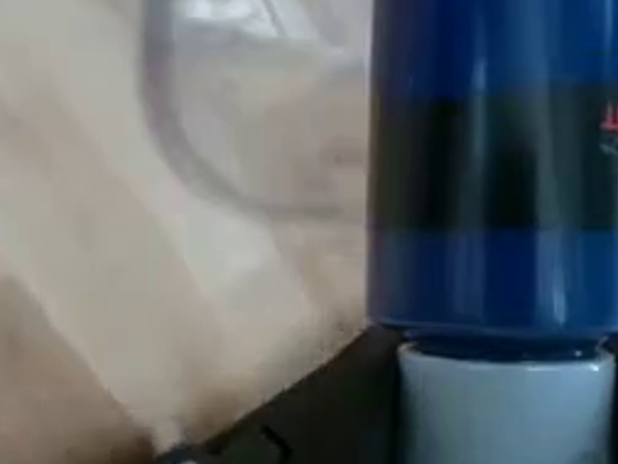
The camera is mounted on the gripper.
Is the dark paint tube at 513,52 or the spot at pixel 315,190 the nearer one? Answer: dark paint tube at 513,52
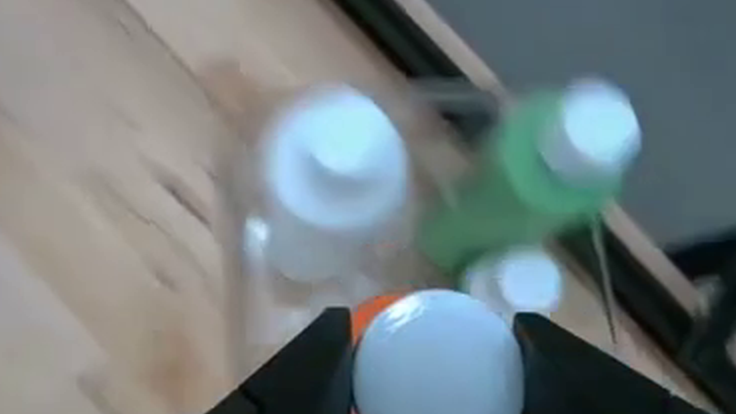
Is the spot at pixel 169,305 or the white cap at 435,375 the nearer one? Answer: white cap at 435,375
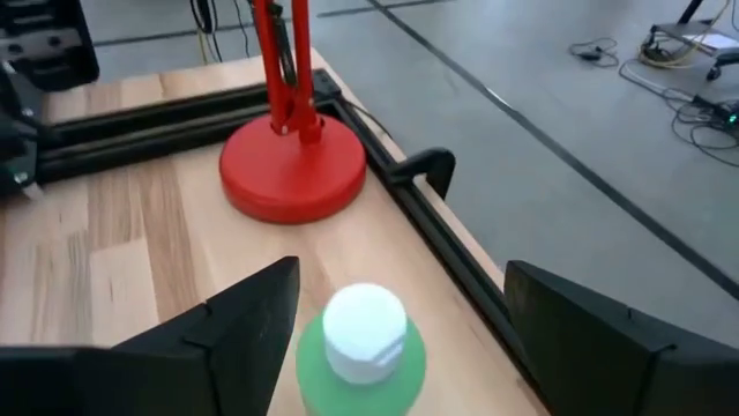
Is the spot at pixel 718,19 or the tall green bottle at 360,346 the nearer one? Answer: tall green bottle at 360,346
